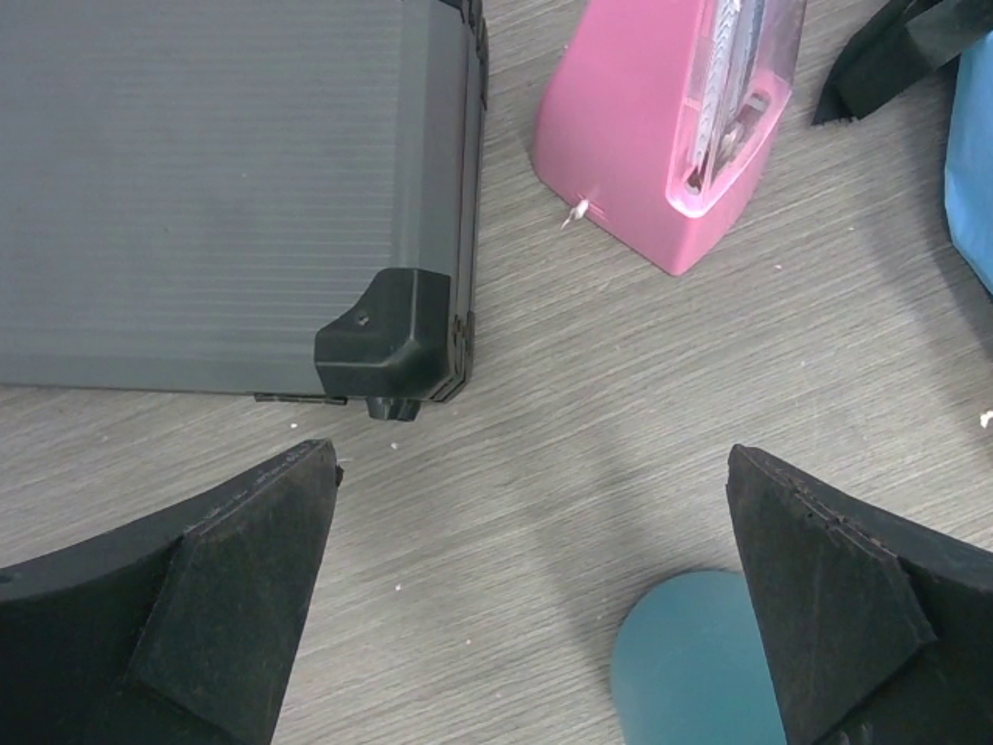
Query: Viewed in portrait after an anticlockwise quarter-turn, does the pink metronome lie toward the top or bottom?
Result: Top
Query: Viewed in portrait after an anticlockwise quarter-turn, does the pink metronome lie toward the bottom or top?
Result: Top
